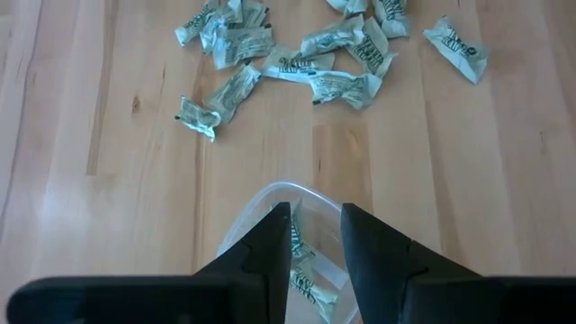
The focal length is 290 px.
> Forward gap along the gripper's pointing direction between gripper tips and the green-and-white Stevia packet near (371, 53) (centimeters)? Roughly is fine.
15 cm
> Is the small pale packet near (343, 34) inside 30 cm of the manipulator's finger tips? True or false?
true
> In the gripper's camera frame: up or down to point at the green-and-white Stevia packet near (371, 53)?
up
> Side of the green-and-white Stevia packet near (371, 53) with respect to the end effector: left or right?
right
